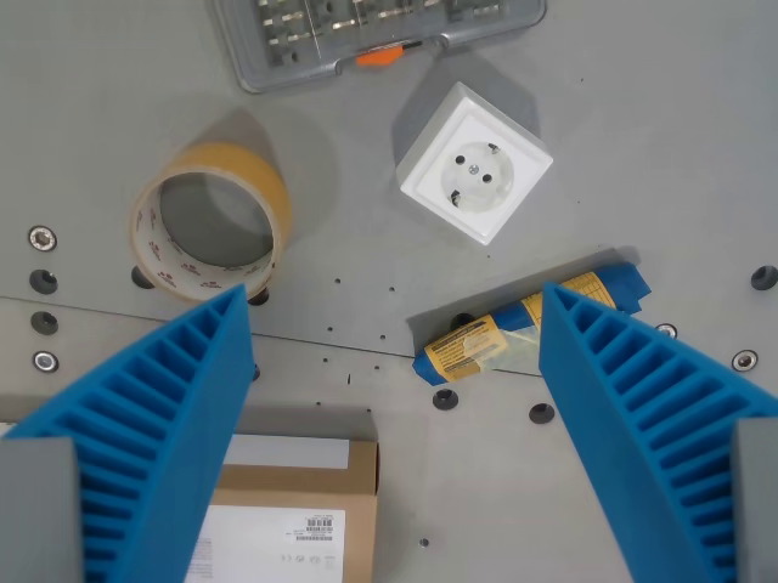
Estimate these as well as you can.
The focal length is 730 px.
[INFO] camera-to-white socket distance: 414mm
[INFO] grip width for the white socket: 70mm
